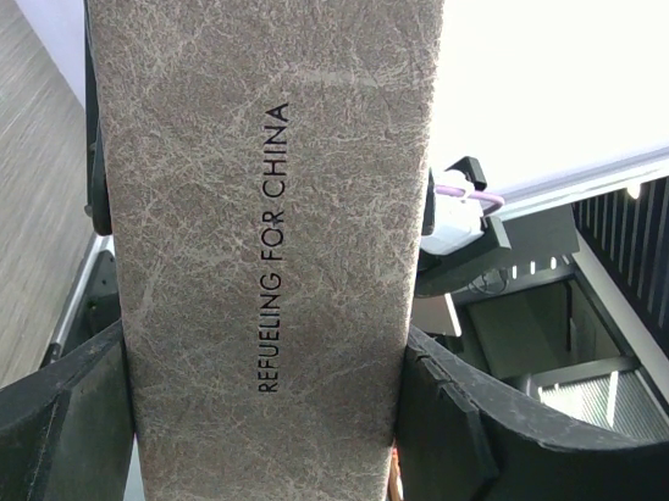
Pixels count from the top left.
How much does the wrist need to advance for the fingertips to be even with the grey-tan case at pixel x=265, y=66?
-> 7mm
